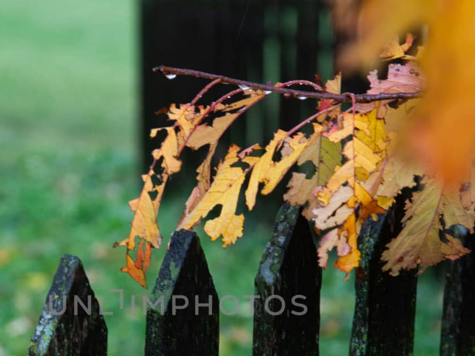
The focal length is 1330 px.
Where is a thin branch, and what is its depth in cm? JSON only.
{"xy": [282, 87], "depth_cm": 112.4}
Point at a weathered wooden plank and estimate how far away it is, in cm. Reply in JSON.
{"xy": [181, 352], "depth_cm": 127.7}
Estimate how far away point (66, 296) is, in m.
1.199
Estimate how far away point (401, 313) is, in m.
1.380
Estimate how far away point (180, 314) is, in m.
1.257
